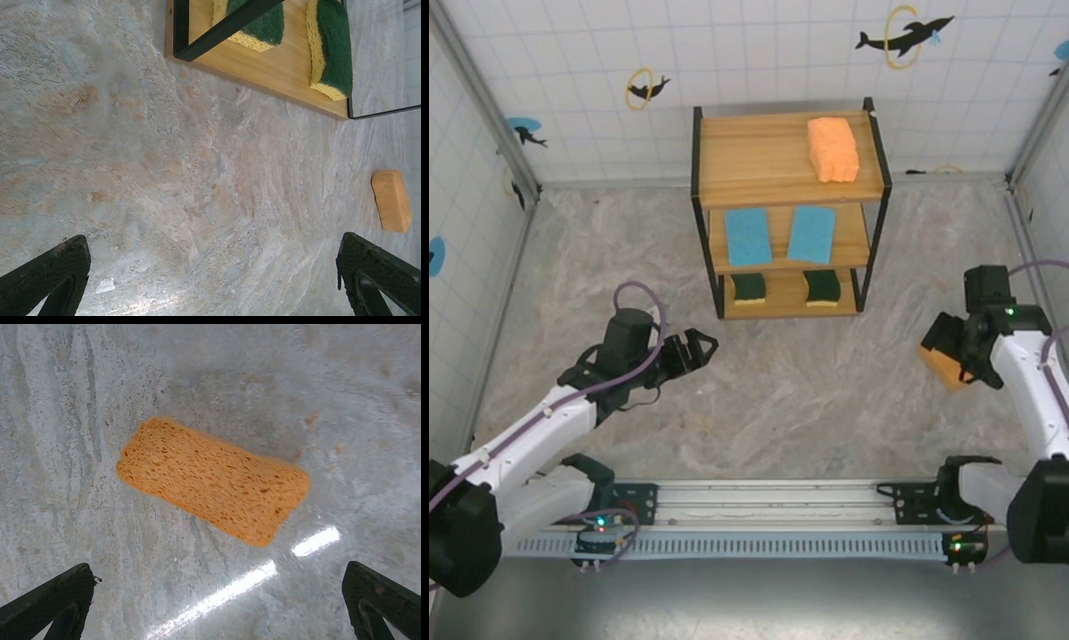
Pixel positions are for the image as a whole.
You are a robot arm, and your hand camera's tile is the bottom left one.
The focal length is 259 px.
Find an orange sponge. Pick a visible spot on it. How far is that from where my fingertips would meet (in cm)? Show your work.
Where the fingertips would meet: at (218, 576), depth ≈ 9.5 cm
Orange sponge: at (211, 479), depth ≈ 15.8 cm
Forward = object depth - fingertip depth = 15.8 - 9.5 = 6.3 cm
Right of the fingertips ≈ -0.3 cm
Down from the fingertips ≈ -3.7 cm
Distance = sqrt(forward^2 + right^2 + down^2) = sqrt(6.3^2 + (-0.3)^2 + (-3.7)^2) = 7.3 cm
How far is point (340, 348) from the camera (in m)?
0.17
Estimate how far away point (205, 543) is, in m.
0.20
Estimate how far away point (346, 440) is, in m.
0.18
